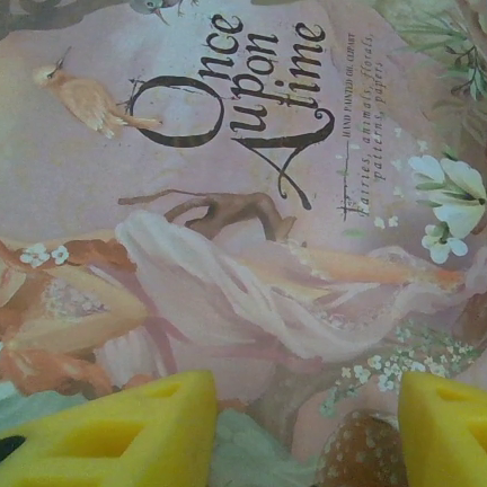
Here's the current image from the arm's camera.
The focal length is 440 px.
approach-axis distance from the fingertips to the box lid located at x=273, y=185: 0.05 metres.
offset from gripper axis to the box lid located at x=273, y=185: 0.01 metres to the left, 0.03 metres up.
